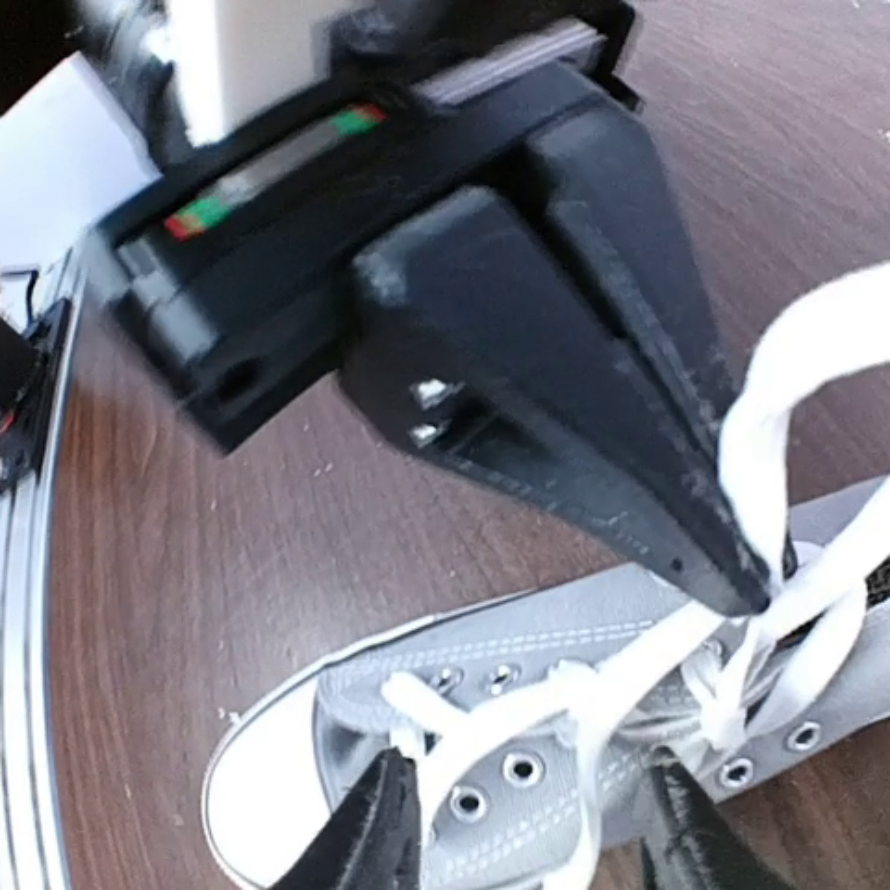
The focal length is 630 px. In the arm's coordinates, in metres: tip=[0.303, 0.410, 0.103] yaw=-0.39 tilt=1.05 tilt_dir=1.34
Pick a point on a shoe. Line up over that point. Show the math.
Shoe: at (533, 705)
Going straight down, the gripper lands at: (570, 788)
Error right in the image: about -0.004 m
Error up in the image: about 0.018 m
Image right, in the arm's axes = (cos(yaw), sin(yaw)) = (cos(-0.39), sin(-0.39)) = (0.925, -0.380)
Image up, in the arm's axes = (-sin(yaw), cos(yaw)) = (0.380, 0.925)
Move = error right * image right + error up * image up = -0.004 * (0.925, -0.380) + 0.018 * (0.380, 0.925) = (0.003, 0.018) m
Goal = tip + move = (0.303, 0.410) + (0.003, 0.018) = (0.306, 0.428) m
Length of the move = sqrt(0.003^2 + 0.018^2) = 0.018 m
Lined up to begin with (within 0.02 m)? 0.018 < 0.02, so yes
